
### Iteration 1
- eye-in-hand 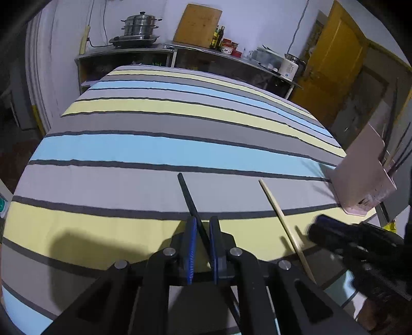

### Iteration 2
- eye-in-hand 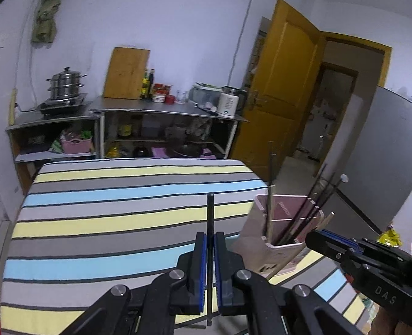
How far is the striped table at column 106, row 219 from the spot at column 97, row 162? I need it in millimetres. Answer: 265 mm
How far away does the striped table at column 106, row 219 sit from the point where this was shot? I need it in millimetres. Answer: 362 mm
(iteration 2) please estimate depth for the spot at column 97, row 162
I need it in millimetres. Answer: 546 mm
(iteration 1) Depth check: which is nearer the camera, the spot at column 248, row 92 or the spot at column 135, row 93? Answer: The spot at column 135, row 93
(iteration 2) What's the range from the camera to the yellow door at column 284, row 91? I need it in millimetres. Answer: 1639 mm
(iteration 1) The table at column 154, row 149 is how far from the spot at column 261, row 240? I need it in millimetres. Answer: 146 mm
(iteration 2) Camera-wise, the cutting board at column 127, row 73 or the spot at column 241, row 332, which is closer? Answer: The spot at column 241, row 332
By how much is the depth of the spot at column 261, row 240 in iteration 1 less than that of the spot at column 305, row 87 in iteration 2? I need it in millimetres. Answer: 1583 mm
